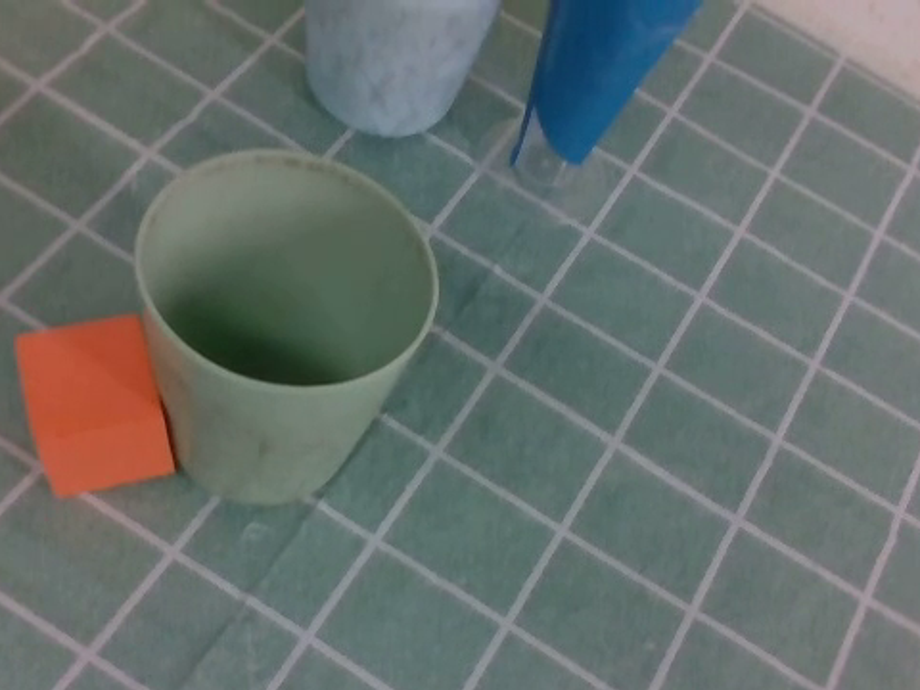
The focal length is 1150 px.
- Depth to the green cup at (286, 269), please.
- 34.9 centimeters
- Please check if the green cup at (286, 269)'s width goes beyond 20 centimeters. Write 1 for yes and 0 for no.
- 0
